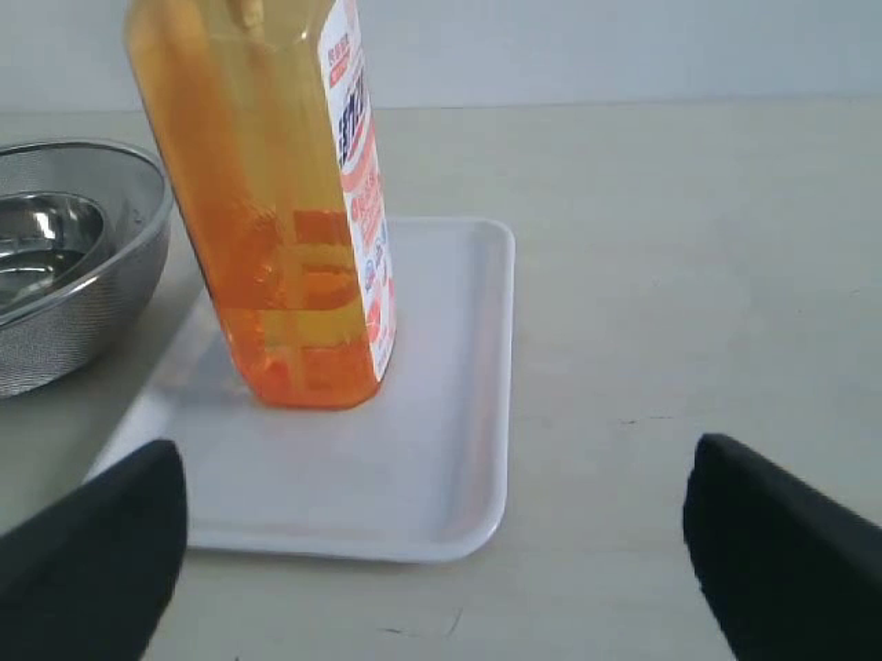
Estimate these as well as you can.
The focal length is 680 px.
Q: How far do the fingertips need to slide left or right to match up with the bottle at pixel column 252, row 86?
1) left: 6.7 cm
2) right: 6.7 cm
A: 1) left: 6.7 cm
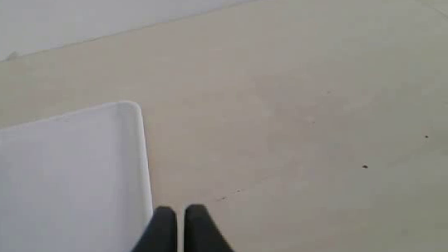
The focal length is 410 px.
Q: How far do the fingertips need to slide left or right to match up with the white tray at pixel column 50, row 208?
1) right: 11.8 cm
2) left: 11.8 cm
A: 2) left: 11.8 cm
